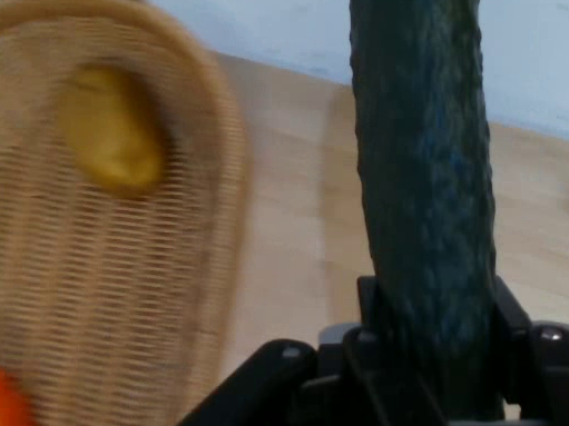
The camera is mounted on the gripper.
1. Sorting objects by depth in ascending order, with depth measured from the camera, which comes first, the yellow-brown potato or the dark green cucumber?
The dark green cucumber
2. For a time-of-flight sensor at the lens, would the dark green cucumber or the yellow-brown potato return its echo later? Answer the yellow-brown potato or the dark green cucumber.
The yellow-brown potato
3. If this photo were mirrored horizontally, would the dark green cucumber appear to the right or left of the yellow-brown potato?
Left
4. Name the side of the yellow-brown potato where the dark green cucumber isn't, right or left.
Left
